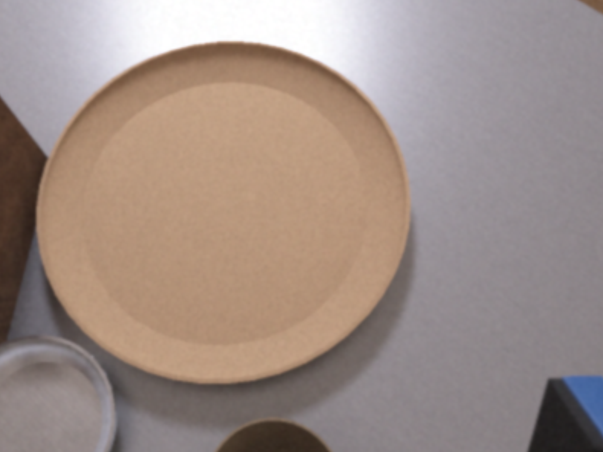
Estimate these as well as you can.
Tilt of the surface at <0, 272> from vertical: 0 degrees
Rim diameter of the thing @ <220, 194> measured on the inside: 25.1 centimeters
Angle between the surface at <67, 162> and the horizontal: 33 degrees
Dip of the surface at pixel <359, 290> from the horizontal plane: 29 degrees
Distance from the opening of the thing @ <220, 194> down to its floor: 1.6 centimeters
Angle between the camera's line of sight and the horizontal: 68 degrees
